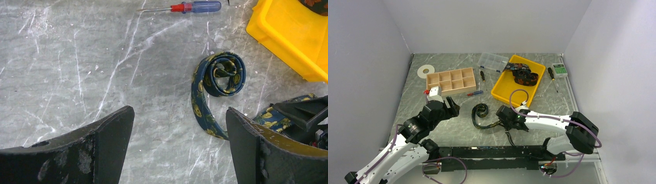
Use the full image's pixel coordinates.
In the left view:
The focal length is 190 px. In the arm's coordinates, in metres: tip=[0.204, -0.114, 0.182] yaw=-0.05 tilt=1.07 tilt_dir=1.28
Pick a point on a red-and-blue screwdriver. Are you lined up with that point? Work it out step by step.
Red-and-blue screwdriver: at (189, 7)
Going straight down, the gripper lands at: (139, 110)
Error right in the image ~ 0.077 m
Error up in the image ~ 0.185 m
Image right, in the arm's axes = (cos(yaw), sin(yaw)) = (cos(-0.05), sin(-0.05)) = (0.999, -0.050)
Image up, in the arm's axes = (-sin(yaw), cos(yaw)) = (0.050, 0.999)
Move = error right * image right + error up * image up = 0.077 * (0.999, -0.050) + 0.185 * (0.050, 0.999) = (0.086, 0.181) m
Goal = tip + move = (0.204, -0.114) + (0.086, 0.181) = (0.290, 0.067) m
Length of the move = sqrt(0.086**2 + 0.181**2) = 0.200 m
Lined up (within 0.02 m)? 0.200 >= 0.02, so no
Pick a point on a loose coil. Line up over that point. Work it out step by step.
Loose coil: at (223, 74)
Going straight down, the gripper lands at: (139, 110)
Error right in the image ~ 0.142 m
Error up in the image ~ 0.067 m
Image right, in the arm's axes = (cos(yaw), sin(yaw)) = (cos(-0.05), sin(-0.05)) = (0.999, -0.050)
Image up, in the arm's axes = (-sin(yaw), cos(yaw)) = (0.050, 0.999)
Move = error right * image right + error up * image up = 0.142 * (0.999, -0.050) + 0.067 * (0.050, 0.999) = (0.145, 0.060) m
Goal = tip + move = (0.204, -0.114) + (0.145, 0.060) = (0.349, -0.054) m
Length of the move = sqrt(0.145**2 + 0.060**2) = 0.157 m
Lined up to begin with (within 0.02 m)? 0.157 >= 0.02, so no
